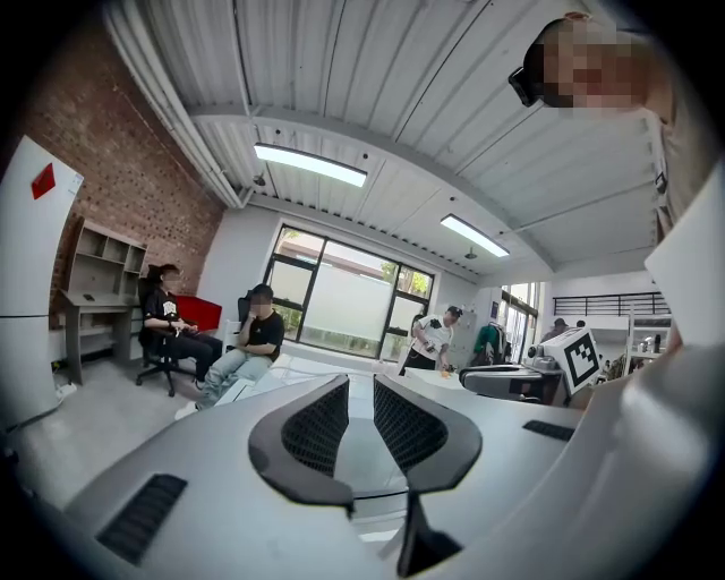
**Could you estimate how far the point at x=317, y=359 is from the camera?
[A] 24.15 m
[B] 6.07 m
[C] 3.04 m
[D] 12.11 m**
[C] 3.04 m

**What is the depth value of the point at x=299, y=346?
[A] 3.04 m
[B] 1.94 m**
[A] 3.04 m

**is the point at x=292, y=299 more distant from the lens than the point at x=476, y=291
[A] No
[B] Yes**
[A] No

**Depth to the point at x=355, y=261, please.
[A] 2.57 m
[B] 7.36 m
[C] 3.65 m
[D] 5.18 m**
[C] 3.65 m

**whats closer to the camera the point at x=351, y=159 or the point at x=458, y=335
[A] the point at x=351, y=159
[B] the point at x=458, y=335**
[A] the point at x=351, y=159

